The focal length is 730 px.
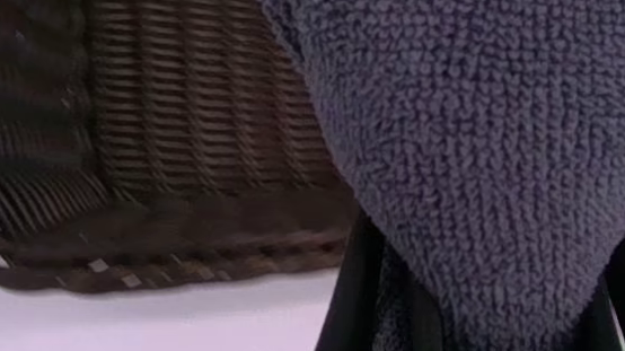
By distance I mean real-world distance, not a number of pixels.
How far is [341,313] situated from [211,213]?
8.98 inches

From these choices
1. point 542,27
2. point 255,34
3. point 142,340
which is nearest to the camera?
point 542,27

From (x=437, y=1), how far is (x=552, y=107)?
0.018 metres

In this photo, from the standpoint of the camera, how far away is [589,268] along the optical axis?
8.9 centimetres

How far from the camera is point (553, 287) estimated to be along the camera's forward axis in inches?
3.47

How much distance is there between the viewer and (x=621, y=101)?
0.272ft

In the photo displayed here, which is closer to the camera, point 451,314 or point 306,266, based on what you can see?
point 451,314

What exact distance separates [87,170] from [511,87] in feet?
0.968

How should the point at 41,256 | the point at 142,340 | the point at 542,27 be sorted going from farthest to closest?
the point at 142,340 → the point at 41,256 → the point at 542,27

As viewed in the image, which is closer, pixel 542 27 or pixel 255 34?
pixel 542 27

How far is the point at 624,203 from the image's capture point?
0.087m

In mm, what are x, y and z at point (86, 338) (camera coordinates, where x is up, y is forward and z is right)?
(-75, 354, -101)

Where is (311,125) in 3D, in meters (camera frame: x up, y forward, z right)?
(0.025, 0.370, 0.001)

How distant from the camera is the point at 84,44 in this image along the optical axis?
370mm

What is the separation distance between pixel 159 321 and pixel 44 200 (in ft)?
0.287

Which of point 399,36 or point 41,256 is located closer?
point 399,36

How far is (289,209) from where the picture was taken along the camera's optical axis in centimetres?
31.7

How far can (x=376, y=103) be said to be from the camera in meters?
0.088

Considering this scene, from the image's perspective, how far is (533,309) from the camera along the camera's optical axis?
3.52 inches

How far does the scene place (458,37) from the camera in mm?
83

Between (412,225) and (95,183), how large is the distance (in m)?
0.283

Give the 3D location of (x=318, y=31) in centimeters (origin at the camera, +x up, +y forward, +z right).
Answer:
(1.7, 8.9, 0.1)

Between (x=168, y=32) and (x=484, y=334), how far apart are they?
31.1 centimetres
